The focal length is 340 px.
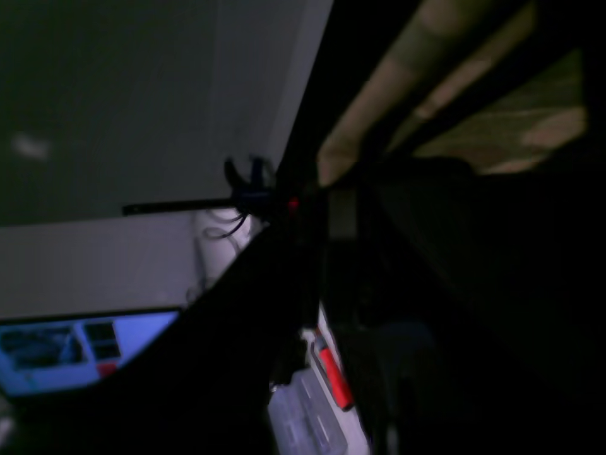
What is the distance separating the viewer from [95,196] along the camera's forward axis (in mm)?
555

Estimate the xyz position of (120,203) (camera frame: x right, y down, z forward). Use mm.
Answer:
(-286, -38, 574)

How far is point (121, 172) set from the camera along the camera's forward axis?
1.731ft

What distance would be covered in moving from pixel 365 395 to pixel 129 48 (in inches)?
18.04

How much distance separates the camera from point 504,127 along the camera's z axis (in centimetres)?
18.8

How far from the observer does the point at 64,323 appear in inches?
28.93

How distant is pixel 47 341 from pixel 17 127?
0.510 meters

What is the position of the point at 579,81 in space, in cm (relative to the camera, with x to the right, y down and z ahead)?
(13.2, -7.0, 15.1)

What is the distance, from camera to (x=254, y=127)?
51.1cm

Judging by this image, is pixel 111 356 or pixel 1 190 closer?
pixel 1 190

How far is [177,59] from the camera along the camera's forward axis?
0.414 meters

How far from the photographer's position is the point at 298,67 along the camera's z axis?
42.6 cm

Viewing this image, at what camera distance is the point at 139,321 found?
0.779m

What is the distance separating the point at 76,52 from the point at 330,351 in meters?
0.445

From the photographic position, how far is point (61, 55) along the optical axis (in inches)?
15.40

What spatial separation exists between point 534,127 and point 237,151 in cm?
43.6

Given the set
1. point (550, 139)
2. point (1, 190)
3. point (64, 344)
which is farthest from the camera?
point (64, 344)

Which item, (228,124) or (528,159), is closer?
(528,159)

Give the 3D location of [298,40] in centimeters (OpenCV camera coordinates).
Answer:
(-0.3, -22.2, 41.2)

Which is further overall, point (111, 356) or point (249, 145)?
point (111, 356)

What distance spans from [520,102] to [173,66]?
382 mm

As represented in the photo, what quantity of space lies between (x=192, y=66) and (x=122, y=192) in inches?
9.48

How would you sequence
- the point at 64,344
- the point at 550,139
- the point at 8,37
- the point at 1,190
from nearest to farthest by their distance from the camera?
the point at 550,139 → the point at 8,37 → the point at 1,190 → the point at 64,344
